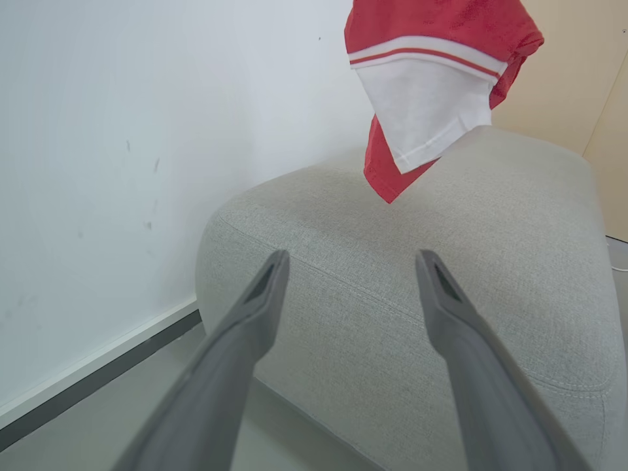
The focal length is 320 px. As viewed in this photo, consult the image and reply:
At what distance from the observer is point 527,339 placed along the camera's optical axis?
0.903ft

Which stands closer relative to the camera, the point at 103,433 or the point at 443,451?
the point at 443,451

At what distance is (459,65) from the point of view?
0.852 ft

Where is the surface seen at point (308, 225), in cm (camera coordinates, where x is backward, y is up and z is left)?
(-41.0, 1.3, 0.5)

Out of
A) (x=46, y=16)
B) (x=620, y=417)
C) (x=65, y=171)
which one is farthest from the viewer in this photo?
(x=65, y=171)

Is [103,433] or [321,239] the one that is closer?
[321,239]

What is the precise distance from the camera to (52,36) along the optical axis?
37.2 cm

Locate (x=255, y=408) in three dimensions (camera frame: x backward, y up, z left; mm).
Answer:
(-531, -294, 98)

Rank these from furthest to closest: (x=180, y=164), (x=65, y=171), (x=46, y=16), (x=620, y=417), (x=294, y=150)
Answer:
(x=294, y=150) > (x=180, y=164) > (x=65, y=171) > (x=46, y=16) > (x=620, y=417)

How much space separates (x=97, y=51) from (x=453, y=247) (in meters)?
0.50

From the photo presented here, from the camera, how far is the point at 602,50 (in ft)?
3.28

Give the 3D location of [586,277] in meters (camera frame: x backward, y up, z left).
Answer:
(-0.343, -0.051, -0.338)

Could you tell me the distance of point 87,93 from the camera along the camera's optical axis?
16.41 inches

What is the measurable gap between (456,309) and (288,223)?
0.34 m

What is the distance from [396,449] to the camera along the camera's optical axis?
0.34 meters

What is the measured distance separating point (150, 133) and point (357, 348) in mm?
427

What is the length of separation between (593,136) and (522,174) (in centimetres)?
89.4

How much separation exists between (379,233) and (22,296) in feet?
1.54

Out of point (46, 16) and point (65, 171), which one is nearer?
point (46, 16)

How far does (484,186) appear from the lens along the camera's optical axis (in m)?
0.52

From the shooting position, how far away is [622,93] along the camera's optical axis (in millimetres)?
1003

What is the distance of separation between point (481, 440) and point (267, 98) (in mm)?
671

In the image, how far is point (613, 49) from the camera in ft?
3.21
